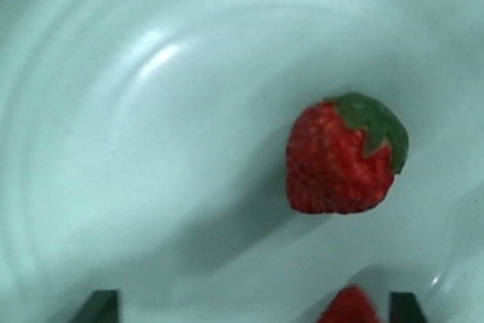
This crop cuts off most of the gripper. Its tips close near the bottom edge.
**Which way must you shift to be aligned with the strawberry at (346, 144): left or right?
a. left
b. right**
b

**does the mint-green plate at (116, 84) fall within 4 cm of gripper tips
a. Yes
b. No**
b

